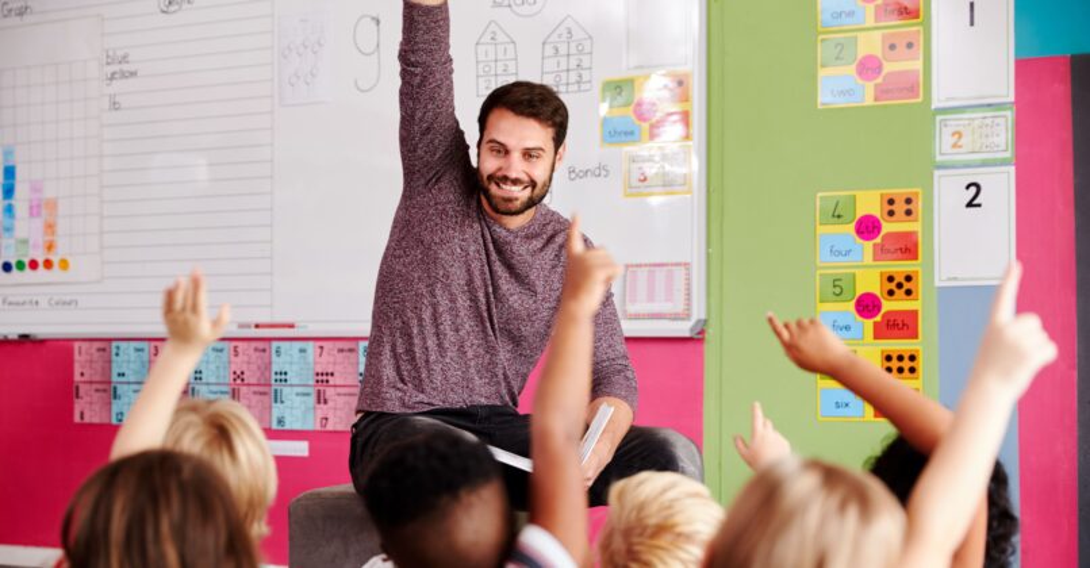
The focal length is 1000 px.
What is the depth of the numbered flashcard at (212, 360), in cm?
324.8
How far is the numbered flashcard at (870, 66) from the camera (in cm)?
256.4
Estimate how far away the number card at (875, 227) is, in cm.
254.9
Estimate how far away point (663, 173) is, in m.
2.701
